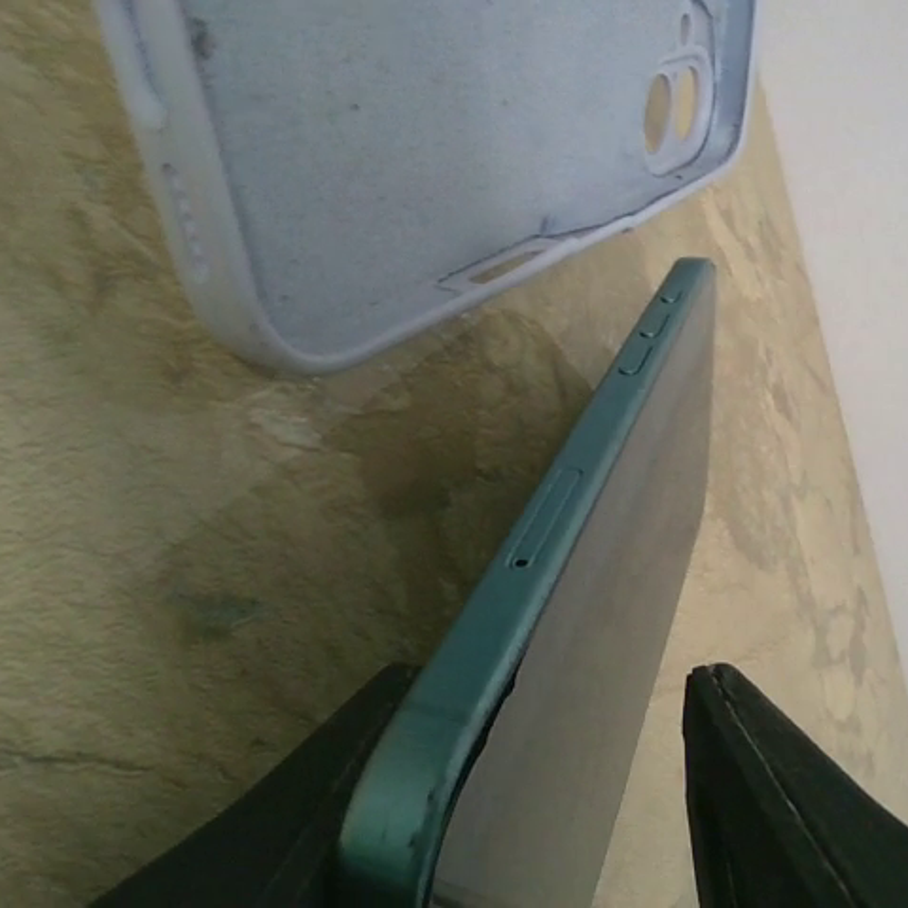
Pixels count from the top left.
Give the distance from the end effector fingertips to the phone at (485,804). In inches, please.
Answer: 1.3 inches
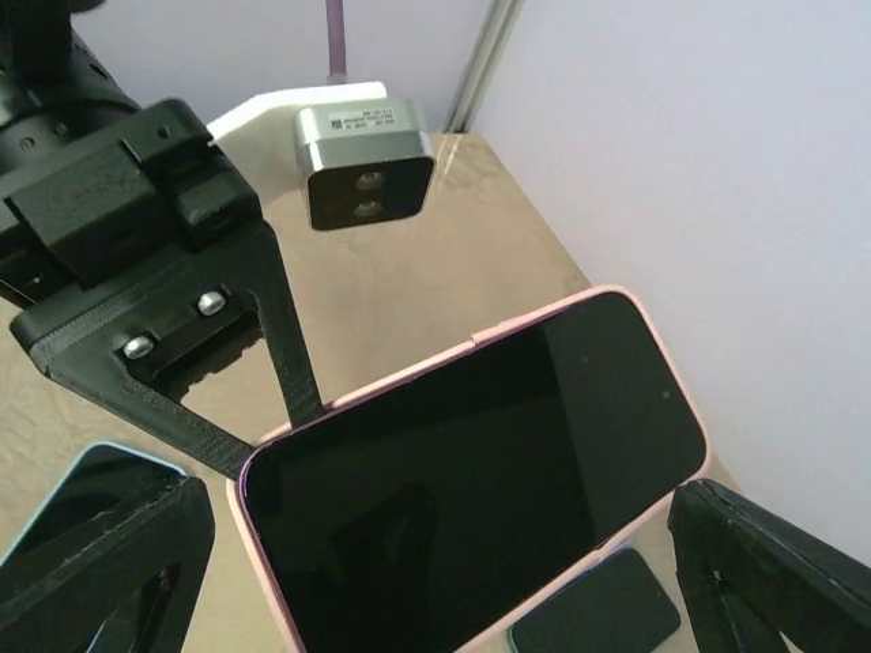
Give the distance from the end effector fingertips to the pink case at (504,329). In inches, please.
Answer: 3.4 inches
